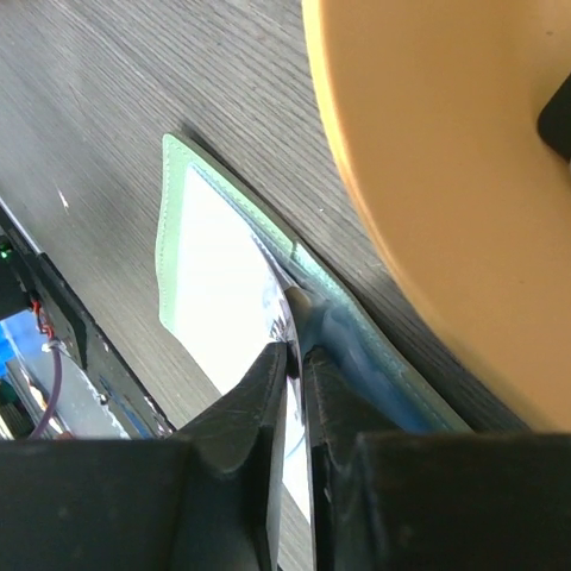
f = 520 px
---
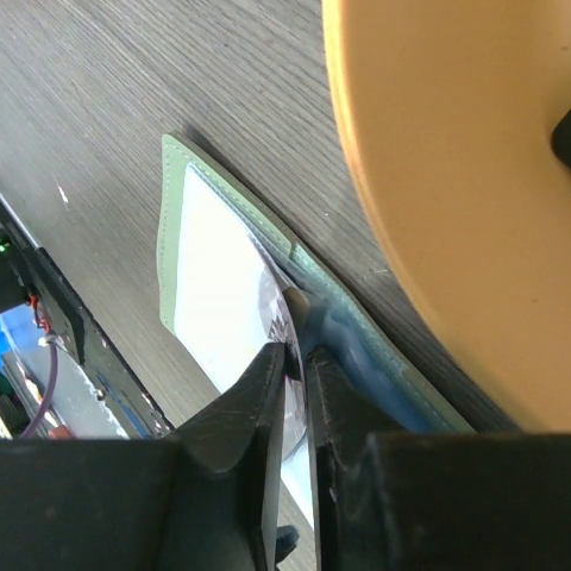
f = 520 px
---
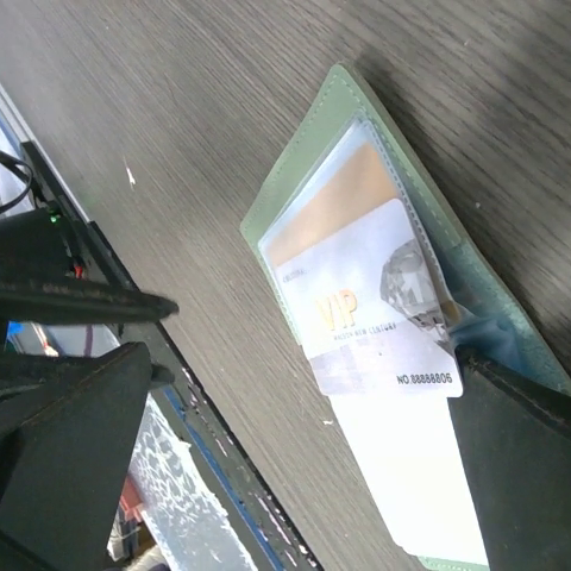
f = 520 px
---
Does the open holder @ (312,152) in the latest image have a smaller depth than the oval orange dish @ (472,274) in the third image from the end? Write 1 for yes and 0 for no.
0

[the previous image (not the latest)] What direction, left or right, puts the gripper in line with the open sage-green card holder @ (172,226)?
left

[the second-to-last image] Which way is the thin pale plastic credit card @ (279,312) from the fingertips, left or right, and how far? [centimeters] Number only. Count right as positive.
-0.4

